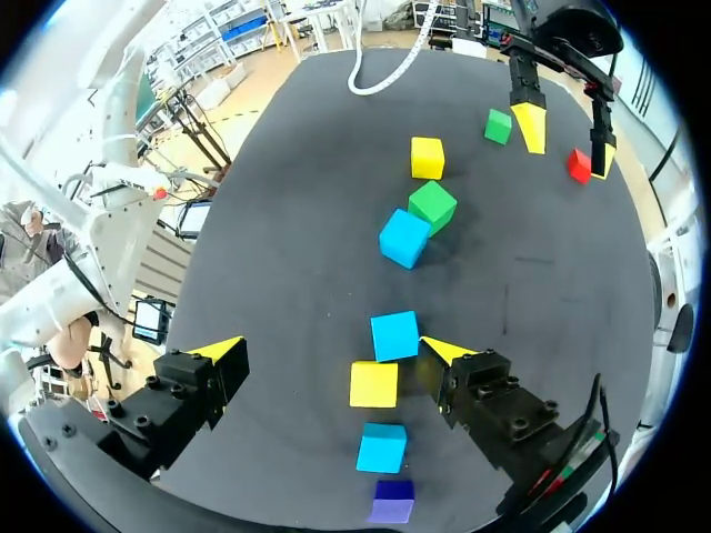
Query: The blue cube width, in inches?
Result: Approximately 1.2 inches
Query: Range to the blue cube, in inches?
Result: Approximately 5.6 inches
